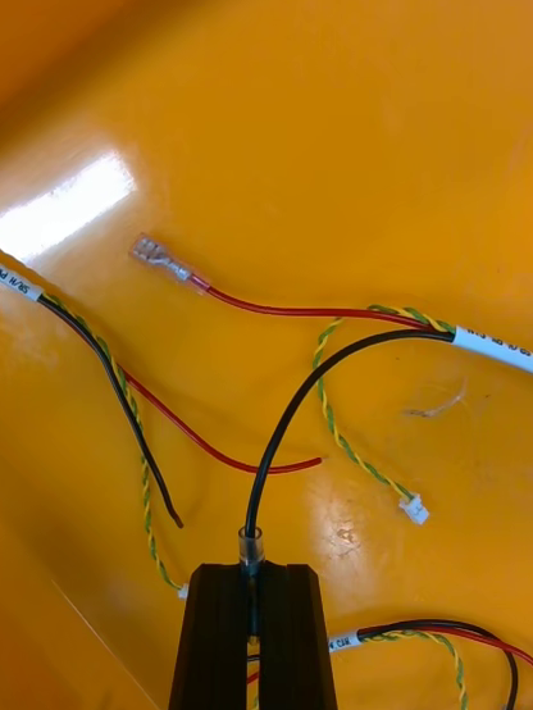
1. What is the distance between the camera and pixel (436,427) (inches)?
approximately 5.7 in
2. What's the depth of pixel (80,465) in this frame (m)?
approximately 0.170 m
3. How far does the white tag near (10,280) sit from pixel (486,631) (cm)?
approximately 18.6 cm
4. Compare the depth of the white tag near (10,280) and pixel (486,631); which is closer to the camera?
the white tag near (10,280)
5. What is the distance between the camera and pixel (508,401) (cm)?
approximately 13.9 cm
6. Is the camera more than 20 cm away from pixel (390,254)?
no
